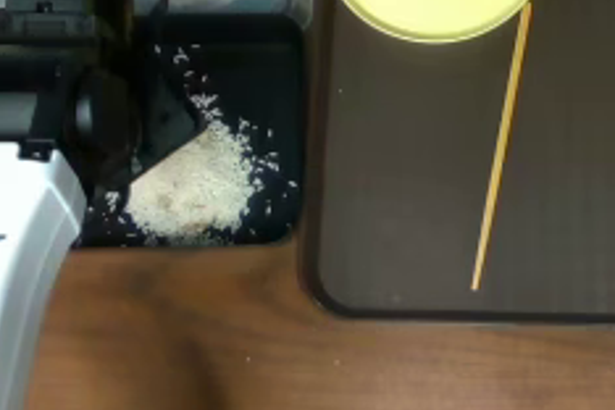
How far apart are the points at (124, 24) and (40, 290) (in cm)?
16.3
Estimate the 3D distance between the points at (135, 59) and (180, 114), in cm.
4.2
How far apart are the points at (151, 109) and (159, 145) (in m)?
0.022
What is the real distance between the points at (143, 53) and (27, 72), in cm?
18.4
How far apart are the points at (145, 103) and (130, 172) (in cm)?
4.1
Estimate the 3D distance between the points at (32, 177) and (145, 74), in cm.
21.6
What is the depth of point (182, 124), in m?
0.706
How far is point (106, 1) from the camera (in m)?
0.607
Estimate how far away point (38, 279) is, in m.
0.502
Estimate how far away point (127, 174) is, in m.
0.699
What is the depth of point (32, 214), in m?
0.492
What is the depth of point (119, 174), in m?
0.699
